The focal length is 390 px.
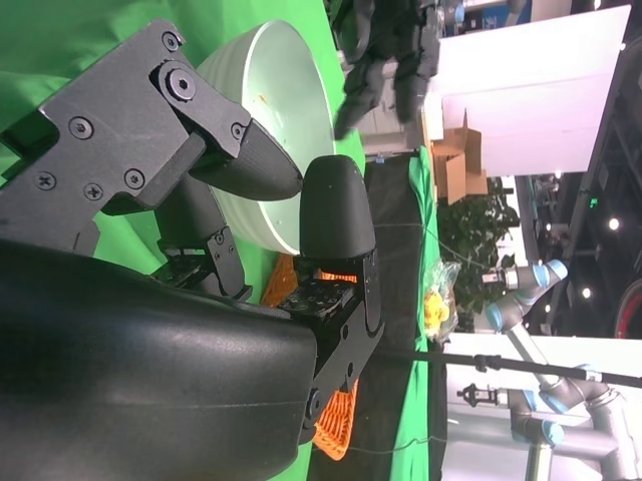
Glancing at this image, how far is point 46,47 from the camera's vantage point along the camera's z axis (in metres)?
0.231

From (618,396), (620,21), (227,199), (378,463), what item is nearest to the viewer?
(227,199)

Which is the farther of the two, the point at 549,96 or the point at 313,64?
the point at 549,96

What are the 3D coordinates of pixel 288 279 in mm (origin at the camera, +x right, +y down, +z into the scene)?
(-42, 46, 452)

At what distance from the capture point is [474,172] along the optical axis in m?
2.532

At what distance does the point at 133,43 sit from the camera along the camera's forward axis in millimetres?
92

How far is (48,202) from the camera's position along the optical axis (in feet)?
0.256

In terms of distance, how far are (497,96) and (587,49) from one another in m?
0.500

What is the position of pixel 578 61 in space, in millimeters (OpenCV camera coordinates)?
(1433, -1009, 2184)

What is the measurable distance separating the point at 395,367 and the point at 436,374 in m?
0.396

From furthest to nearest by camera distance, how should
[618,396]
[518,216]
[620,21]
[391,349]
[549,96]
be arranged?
[518,216], [549,96], [620,21], [618,396], [391,349]

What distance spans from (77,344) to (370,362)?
1.034m

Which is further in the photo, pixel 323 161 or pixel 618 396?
pixel 618 396

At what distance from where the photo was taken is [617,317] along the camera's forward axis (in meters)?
5.499

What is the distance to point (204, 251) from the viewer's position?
0.523 feet

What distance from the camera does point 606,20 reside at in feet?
6.602

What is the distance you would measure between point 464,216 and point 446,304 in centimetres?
370.8

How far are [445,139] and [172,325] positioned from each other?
2.654 m

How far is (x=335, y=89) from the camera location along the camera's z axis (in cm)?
74.7

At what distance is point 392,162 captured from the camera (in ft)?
4.796

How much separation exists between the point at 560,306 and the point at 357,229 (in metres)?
6.564

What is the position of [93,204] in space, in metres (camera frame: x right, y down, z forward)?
(-0.051, -0.008, 0.085)
